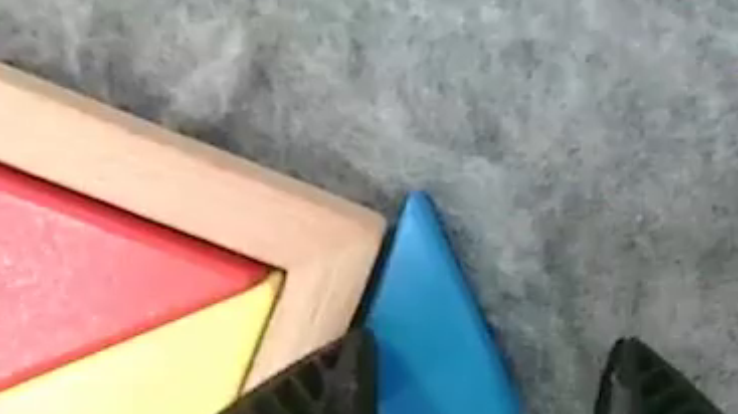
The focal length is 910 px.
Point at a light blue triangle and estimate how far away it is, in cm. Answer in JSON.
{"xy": [431, 348], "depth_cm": 12.0}
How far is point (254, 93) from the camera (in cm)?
11.9
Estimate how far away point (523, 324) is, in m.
0.127
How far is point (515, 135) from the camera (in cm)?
12.2
